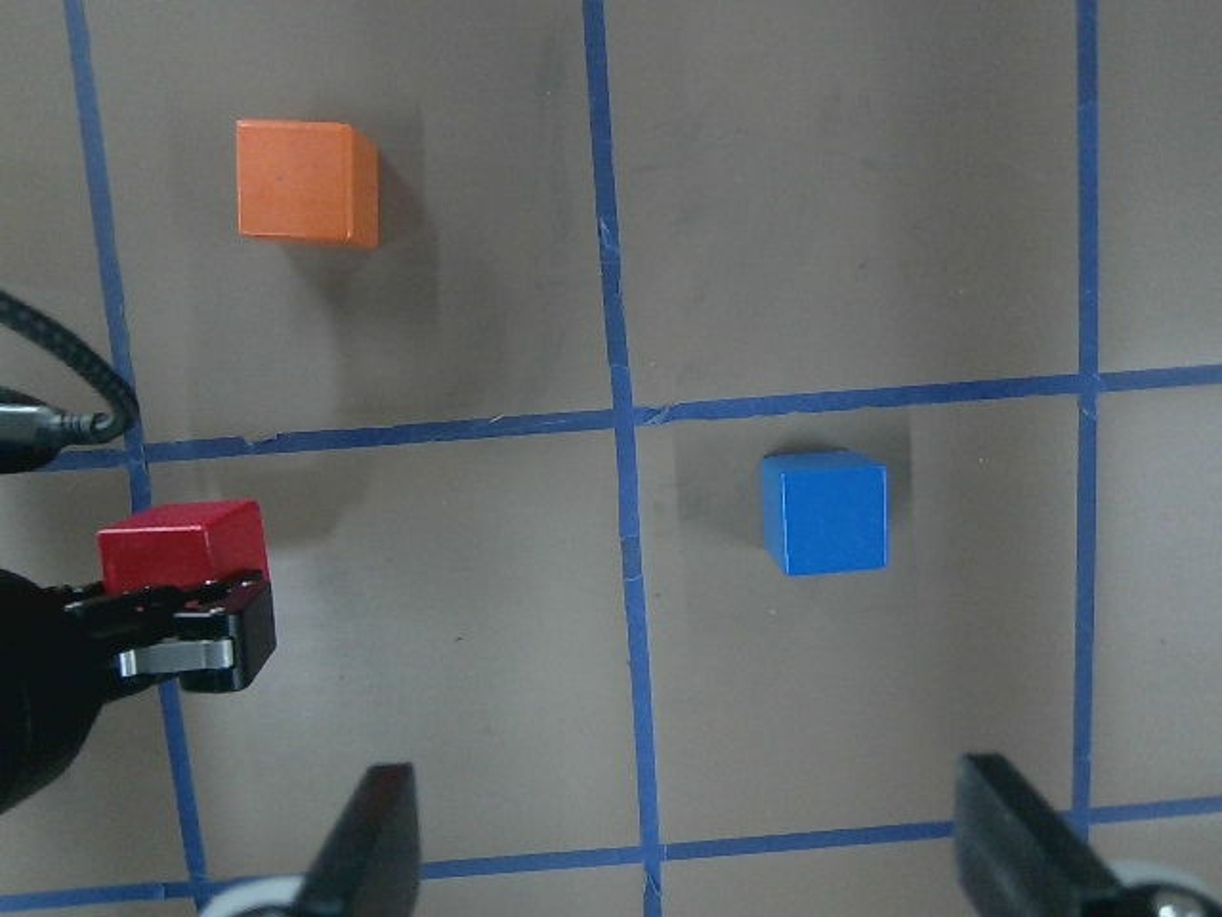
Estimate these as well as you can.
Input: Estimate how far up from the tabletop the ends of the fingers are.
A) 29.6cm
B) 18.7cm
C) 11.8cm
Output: A) 29.6cm
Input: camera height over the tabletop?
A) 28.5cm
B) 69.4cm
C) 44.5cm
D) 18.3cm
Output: C) 44.5cm
